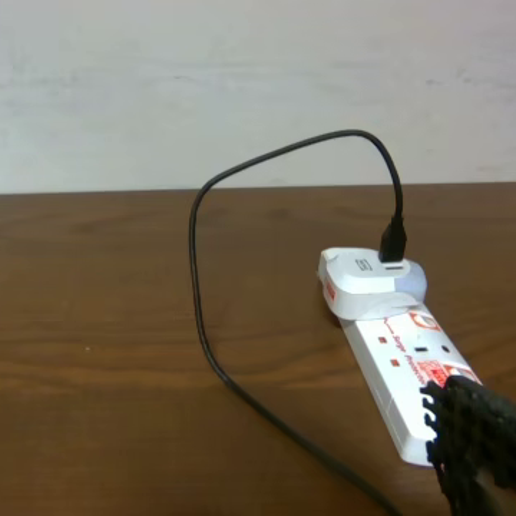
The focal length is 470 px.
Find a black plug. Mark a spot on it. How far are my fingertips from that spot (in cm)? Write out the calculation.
Where the fingertips would meet: pixel (191, 426), depth: about 9.5 cm
Black plug: pixel (394, 234), depth: about 34.2 cm
Ahead = object depth - fingertip depth = 34.2 - 9.5 = 24.7 cm
Right of the fingertips: about 15.0 cm
Down from the fingertips: about -5.1 cm
Total distance = sqrt(ahead^2 + right^2 + down^2) = sqrt(24.7^2 + 15.0^2 + (-5.1)^2) = 29.3 cm
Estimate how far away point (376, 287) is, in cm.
32.2
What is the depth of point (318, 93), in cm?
55.6
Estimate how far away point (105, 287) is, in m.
0.426
